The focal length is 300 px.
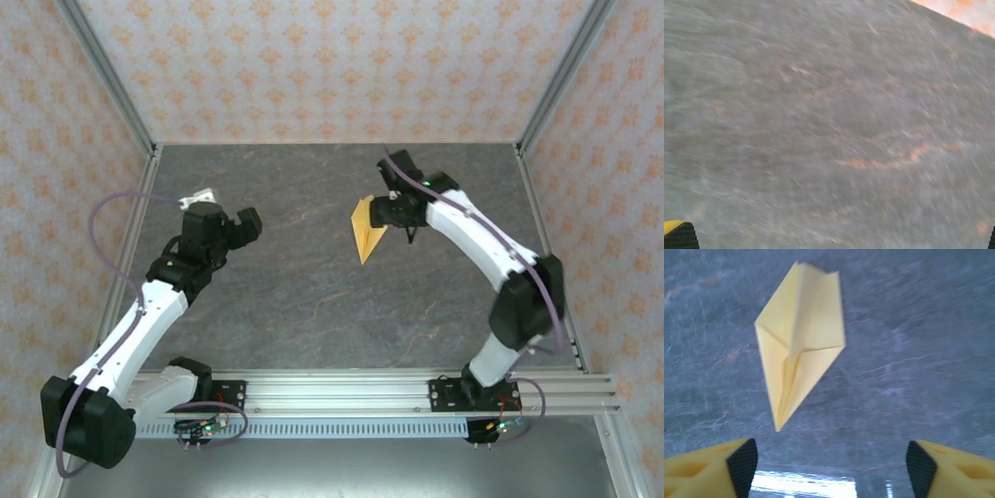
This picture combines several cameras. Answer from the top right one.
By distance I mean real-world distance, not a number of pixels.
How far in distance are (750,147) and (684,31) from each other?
0.509ft

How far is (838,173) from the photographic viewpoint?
320 mm

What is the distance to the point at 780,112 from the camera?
332mm

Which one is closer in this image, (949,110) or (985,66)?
(949,110)

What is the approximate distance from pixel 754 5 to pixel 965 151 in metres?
0.331

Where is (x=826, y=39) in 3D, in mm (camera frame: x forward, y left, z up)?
(399, 4, 112)

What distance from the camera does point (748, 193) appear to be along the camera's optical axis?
0.935 feet

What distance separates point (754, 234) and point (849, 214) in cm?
9.3

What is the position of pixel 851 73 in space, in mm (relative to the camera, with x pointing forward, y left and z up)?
(386, -29, 65)

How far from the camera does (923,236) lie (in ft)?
1.042

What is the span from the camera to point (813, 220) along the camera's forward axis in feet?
0.956

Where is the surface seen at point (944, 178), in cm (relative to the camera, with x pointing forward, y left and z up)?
(35.8, -13.8, -6.5)

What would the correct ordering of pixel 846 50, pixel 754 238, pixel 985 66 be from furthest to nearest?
pixel 985 66 → pixel 846 50 → pixel 754 238

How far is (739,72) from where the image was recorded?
338 mm

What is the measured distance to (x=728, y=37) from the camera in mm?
354

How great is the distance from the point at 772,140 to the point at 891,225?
0.152m

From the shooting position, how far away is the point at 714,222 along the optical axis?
26.6 cm

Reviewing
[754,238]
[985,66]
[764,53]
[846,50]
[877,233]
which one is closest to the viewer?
[754,238]

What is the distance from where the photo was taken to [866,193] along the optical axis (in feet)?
1.050

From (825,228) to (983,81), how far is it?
1.115 feet

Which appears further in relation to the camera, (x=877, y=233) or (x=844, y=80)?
(x=844, y=80)

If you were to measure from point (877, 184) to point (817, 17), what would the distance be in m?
0.238

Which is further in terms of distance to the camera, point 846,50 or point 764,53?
point 846,50
